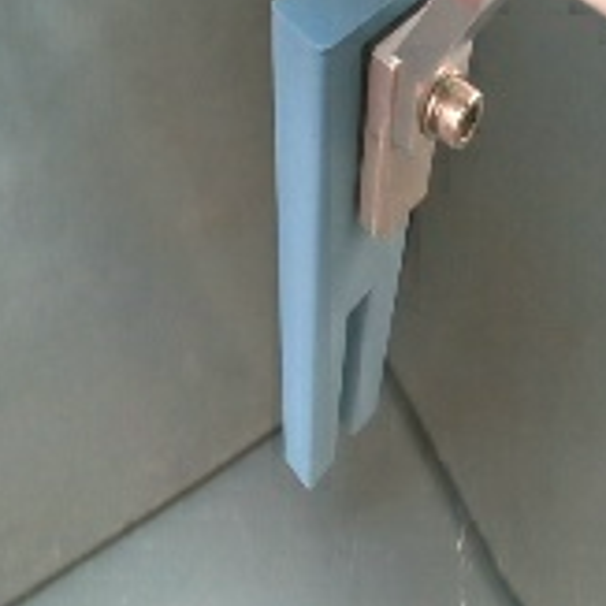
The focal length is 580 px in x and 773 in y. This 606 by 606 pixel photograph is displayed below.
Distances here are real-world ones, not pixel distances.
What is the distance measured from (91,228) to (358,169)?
0.598 ft

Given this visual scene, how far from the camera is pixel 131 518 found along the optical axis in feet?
1.03

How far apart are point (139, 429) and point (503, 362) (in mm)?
191

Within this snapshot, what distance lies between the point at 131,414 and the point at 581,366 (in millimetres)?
224

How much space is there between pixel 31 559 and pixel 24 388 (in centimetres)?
6.8

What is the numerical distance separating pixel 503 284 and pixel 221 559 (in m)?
0.18

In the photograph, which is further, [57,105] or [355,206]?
[57,105]

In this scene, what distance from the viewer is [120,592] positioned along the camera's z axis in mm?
304

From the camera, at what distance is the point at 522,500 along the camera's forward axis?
0.936 feet

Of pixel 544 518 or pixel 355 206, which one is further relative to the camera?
pixel 544 518

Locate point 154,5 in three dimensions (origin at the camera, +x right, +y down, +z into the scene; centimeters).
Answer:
(-7.2, -10.8, 28.0)

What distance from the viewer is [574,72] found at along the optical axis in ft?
0.94

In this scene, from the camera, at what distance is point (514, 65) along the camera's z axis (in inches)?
12.09

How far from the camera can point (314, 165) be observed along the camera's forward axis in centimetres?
14.0

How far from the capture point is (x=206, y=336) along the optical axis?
312mm

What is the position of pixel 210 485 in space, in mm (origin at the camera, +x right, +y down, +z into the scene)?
(-51, 76, 327)

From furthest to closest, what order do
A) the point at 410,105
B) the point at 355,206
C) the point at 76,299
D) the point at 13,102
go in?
the point at 76,299 → the point at 13,102 → the point at 355,206 → the point at 410,105

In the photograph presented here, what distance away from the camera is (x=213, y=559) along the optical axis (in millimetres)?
310

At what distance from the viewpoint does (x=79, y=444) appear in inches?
11.73

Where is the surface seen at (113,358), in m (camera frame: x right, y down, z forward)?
(-0.096, 0.021, 0.297)

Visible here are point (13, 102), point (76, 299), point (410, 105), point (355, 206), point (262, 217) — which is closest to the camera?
point (410, 105)

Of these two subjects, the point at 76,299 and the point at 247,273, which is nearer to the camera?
the point at 76,299

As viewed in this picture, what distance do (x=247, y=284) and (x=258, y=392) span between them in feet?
0.15
